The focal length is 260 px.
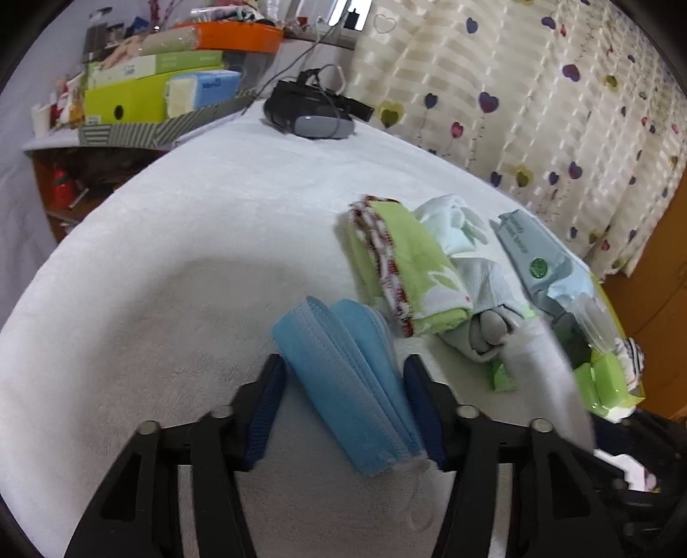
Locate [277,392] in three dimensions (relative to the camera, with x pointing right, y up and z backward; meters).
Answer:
(-0.027, -0.041, -0.100)

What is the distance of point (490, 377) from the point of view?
0.508 ft

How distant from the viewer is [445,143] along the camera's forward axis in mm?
613

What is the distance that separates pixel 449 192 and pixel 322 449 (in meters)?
0.385

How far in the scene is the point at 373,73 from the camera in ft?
1.465

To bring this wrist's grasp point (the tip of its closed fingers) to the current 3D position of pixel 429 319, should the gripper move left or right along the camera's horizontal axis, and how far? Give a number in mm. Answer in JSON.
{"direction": "right", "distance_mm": 46}

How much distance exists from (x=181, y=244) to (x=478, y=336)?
19.6 cm

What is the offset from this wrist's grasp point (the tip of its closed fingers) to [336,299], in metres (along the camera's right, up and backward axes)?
(-0.004, 0.030, -0.031)

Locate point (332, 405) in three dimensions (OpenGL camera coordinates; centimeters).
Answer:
(-0.4, -4.7, -10.2)

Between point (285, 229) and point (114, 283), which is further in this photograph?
point (285, 229)

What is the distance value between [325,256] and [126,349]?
140mm

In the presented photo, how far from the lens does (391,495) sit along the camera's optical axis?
95 mm

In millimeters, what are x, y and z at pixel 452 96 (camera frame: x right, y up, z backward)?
(286, 507, -508)

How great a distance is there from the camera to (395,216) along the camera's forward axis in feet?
0.539

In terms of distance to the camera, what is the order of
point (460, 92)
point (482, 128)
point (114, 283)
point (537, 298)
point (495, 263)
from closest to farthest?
point (114, 283) < point (495, 263) < point (537, 298) < point (460, 92) < point (482, 128)

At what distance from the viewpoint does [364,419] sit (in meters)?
0.095

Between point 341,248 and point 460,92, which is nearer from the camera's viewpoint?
point 341,248

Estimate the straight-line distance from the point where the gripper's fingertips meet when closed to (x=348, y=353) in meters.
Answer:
0.027

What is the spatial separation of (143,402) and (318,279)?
125 millimetres

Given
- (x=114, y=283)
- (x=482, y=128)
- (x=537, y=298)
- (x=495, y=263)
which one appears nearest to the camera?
(x=114, y=283)

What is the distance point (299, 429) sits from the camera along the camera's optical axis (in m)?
0.106

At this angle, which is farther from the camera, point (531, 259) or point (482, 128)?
point (482, 128)

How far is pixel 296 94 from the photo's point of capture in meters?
0.297

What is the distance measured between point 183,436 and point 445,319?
0.132 meters

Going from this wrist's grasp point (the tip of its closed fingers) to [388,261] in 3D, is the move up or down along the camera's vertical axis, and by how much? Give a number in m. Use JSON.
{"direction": "up", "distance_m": 0.052}

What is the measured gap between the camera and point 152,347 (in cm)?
10.5

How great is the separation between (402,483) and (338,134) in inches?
17.09
